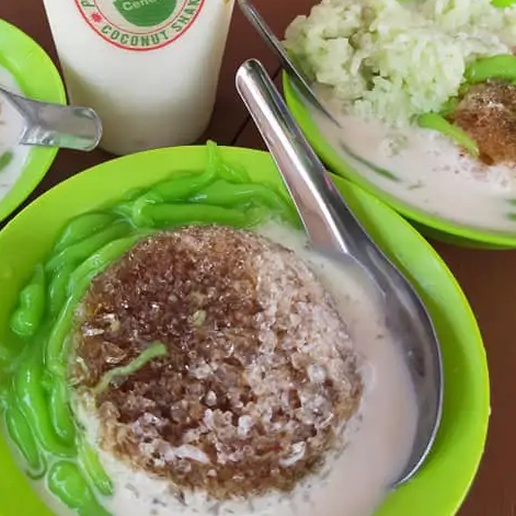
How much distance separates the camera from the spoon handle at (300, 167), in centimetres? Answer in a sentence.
I'd say 31.6 cm.
